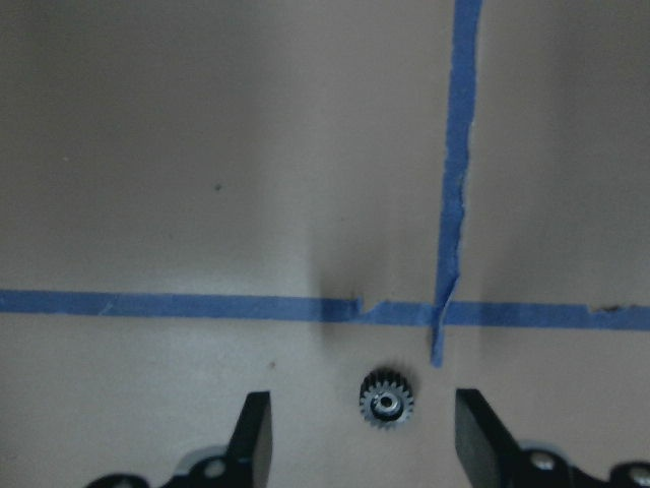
Approach-axis distance from fingertips to the bearing gear, please. No need to be exact. 31 mm
Where's the bearing gear relative to the claw, left or right? Right
